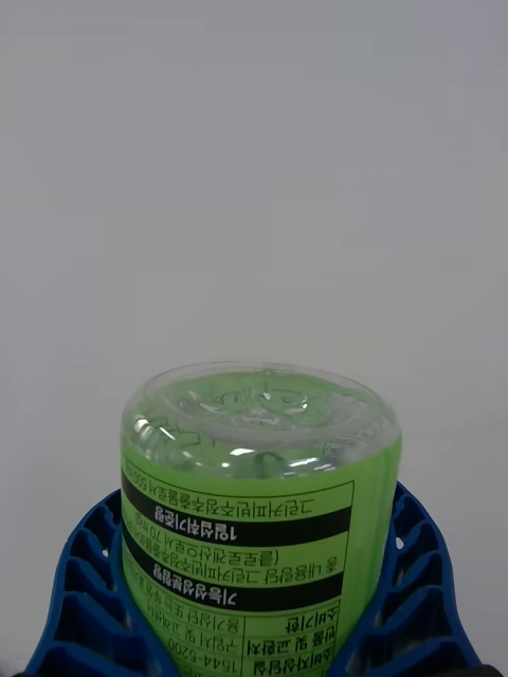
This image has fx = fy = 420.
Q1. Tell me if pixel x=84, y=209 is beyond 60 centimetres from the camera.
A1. no

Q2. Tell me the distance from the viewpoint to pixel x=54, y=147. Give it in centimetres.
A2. 29 centimetres

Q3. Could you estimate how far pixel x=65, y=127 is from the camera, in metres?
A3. 0.29 metres

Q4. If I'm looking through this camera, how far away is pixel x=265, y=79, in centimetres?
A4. 25 centimetres

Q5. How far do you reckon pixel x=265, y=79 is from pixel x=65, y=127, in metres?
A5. 0.14 metres

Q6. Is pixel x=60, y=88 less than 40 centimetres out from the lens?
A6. yes

